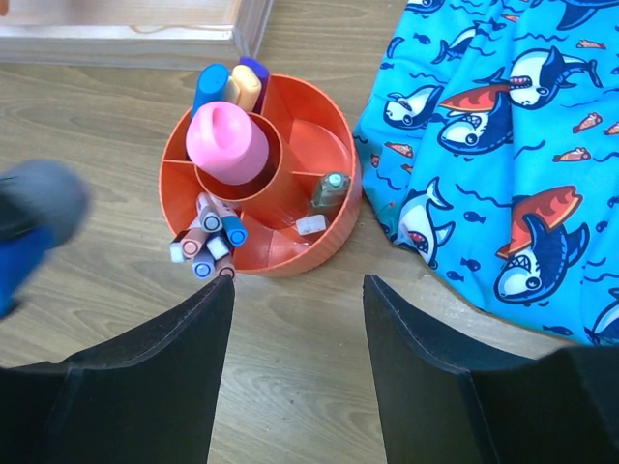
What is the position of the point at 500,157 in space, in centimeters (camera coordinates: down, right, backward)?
(-5.9, 14.5, -28.9)

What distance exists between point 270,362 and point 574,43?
0.36 metres

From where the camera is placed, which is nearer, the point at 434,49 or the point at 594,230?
the point at 594,230

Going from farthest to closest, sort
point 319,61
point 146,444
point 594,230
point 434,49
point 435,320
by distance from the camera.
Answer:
point 319,61 > point 434,49 > point 594,230 > point 435,320 > point 146,444

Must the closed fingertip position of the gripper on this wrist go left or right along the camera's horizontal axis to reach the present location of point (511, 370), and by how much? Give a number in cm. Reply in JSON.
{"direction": "right", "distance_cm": 2.8}

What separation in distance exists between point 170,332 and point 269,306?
25.9 cm

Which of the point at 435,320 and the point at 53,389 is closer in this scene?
the point at 53,389

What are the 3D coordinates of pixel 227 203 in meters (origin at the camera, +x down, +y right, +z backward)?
(-0.020, -0.056, -0.252)

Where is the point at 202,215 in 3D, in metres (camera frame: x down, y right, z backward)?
(-0.012, -0.068, -0.237)

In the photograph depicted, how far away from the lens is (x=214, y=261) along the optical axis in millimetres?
231

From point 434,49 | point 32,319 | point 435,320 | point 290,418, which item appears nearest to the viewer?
point 435,320

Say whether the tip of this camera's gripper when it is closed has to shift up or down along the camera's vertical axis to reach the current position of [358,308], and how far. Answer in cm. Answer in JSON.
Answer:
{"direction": "down", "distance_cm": 4.4}

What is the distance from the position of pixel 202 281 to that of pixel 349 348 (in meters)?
0.15

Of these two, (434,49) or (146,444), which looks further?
(434,49)

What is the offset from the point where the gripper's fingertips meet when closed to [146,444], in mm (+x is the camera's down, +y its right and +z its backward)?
(21, -26, 77)

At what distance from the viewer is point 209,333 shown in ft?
0.37

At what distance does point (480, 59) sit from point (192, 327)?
333 millimetres

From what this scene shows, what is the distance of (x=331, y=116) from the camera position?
0.970 feet

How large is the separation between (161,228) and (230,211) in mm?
170

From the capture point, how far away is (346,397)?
31.1 centimetres

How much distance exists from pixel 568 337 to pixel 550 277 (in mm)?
46

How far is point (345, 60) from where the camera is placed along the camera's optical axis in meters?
0.38

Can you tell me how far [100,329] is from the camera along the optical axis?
38.8cm

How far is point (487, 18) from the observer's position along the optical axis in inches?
12.89

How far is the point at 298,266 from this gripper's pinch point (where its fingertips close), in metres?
0.13

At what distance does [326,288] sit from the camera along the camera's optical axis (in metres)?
0.34

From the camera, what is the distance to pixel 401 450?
0.292ft
